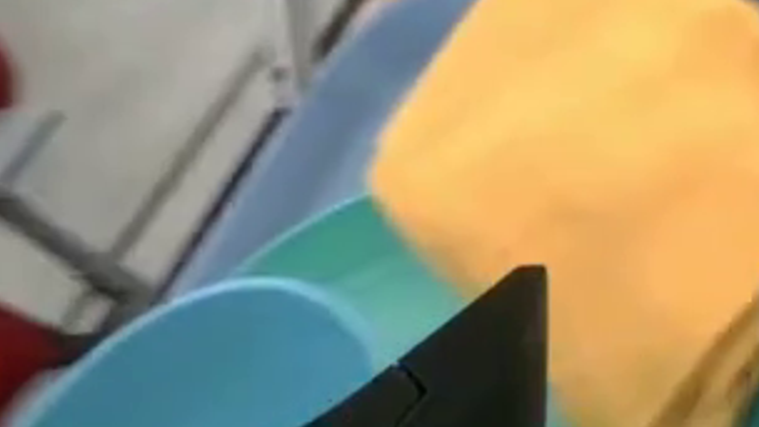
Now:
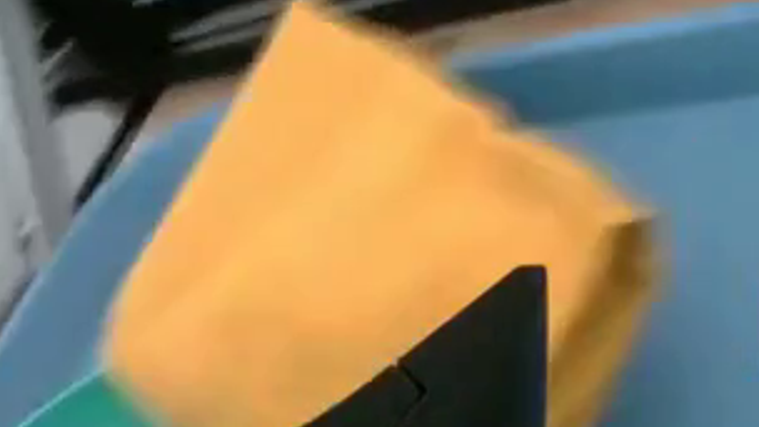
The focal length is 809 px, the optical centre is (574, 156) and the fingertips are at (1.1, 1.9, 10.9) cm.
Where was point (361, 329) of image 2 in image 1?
[618, 194]
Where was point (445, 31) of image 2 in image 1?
out of view
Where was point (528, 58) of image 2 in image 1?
out of view
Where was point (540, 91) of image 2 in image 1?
out of view
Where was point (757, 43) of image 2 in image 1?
out of view
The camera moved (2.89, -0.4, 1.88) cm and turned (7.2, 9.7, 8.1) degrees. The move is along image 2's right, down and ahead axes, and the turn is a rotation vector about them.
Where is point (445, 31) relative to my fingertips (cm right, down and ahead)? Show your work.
Same point in image 1: out of view, so can't triangulate
Estimated depth: about 32.9 cm
Right of the camera = (x - centre x) * depth / focal length = (445 - 574) * 32.9 / 809 = -5.2 cm
Down from the camera = (y - centre y) * depth / focal length = (31 - 156) * 32.9 / 809 = -5.1 cm
Offset = (right, down, depth) - fingertips = (-5.2, -5.1, 32.9) - (1.1, 1.9, 10.9) = (-6.3, -7.0, 22.0) cm
Would the fingertips close on that exact spot? no
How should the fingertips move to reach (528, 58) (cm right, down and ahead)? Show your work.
Same point in image 1: out of view, so can't triangulate
Estimated depth: about 26.3 cm
Right of the camera = (x - centre x) * depth / focal length = (528 - 574) * 26.3 / 809 = -1.5 cm
Down from the camera = (y - centre y) * depth / focal length = (58 - 156) * 26.3 / 809 = -3.2 cm
Offset = (right, down, depth) - fingertips = (-1.5, -3.2, 26.3) - (1.1, 1.9, 10.9) = (-2.6, -5.1, 15.4) cm
Would the fingertips close on that exact spot? no
